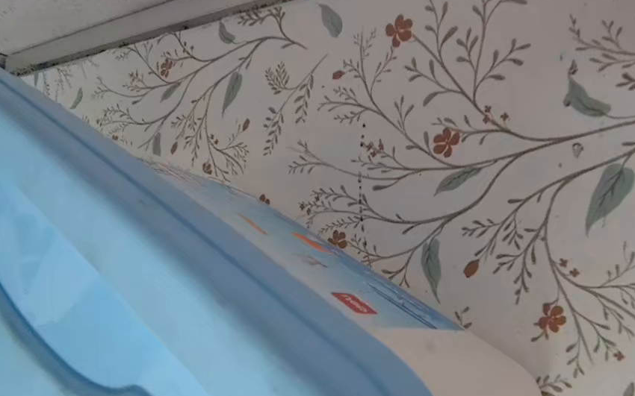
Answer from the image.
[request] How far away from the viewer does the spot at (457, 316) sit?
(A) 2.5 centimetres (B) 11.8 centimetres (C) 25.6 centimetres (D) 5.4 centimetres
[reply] C
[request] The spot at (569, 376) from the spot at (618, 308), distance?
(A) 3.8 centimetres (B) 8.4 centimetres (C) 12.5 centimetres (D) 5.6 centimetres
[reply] A
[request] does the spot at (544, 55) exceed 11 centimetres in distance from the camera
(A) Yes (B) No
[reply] A
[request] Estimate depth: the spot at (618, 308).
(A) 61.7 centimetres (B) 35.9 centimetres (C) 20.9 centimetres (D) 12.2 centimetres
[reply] C
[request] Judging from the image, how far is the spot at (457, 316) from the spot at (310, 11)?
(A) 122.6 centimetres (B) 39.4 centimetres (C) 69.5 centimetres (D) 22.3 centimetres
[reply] D
